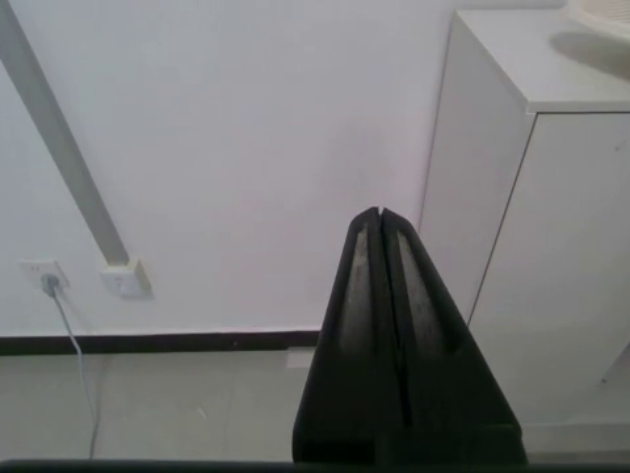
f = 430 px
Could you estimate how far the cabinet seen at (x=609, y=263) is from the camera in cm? 41.3 centimeters
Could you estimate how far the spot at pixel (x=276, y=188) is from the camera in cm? 65.7 centimeters
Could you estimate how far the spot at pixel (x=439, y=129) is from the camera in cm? 55.7 centimeters
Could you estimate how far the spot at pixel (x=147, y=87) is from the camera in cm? 55.9 centimeters
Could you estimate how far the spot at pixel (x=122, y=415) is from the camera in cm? 83.9 centimeters
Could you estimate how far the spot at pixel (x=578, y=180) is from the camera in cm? 34.2 centimeters
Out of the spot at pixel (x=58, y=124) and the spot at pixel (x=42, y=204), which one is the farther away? The spot at pixel (x=42, y=204)
